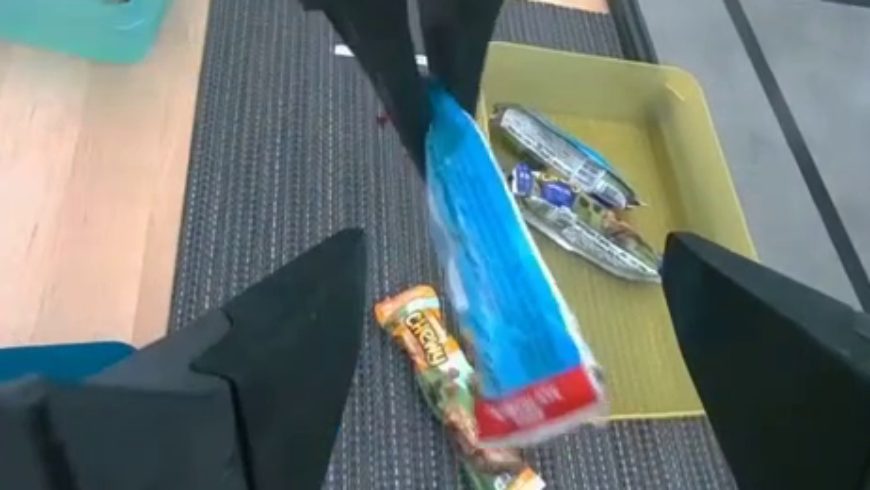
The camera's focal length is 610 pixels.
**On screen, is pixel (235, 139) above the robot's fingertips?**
Yes.

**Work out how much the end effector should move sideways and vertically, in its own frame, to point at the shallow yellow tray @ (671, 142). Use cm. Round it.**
You'd move 16 cm right and 10 cm down.

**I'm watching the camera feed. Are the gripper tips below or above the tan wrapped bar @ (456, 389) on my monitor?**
In the image, the gripper tips are above the tan wrapped bar @ (456, 389).

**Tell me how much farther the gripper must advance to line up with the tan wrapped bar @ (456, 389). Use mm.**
Close to 184 mm.

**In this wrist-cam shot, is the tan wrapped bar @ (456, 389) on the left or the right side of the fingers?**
Left, that's it.

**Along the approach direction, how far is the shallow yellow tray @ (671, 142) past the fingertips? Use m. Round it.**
Around 0.37 m to go.

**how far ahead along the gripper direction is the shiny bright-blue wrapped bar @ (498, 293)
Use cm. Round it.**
4 cm ahead.

